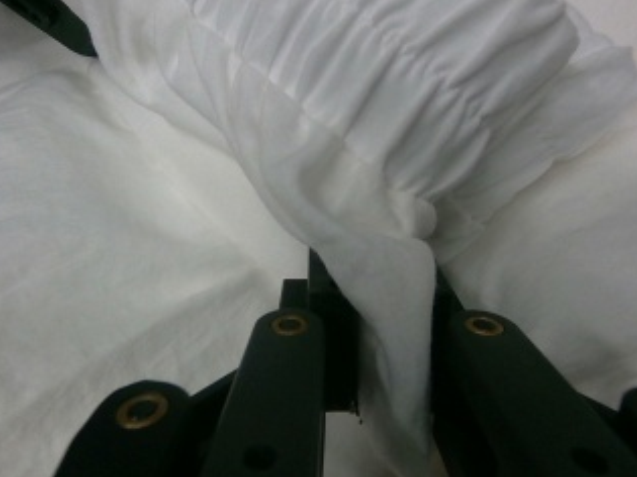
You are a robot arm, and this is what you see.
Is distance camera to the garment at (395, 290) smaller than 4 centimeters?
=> No
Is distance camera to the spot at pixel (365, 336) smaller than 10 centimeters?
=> Yes
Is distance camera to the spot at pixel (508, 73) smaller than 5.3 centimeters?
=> No
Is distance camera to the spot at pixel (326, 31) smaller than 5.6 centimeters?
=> No
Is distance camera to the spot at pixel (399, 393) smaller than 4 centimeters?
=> No
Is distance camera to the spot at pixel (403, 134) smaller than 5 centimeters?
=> No
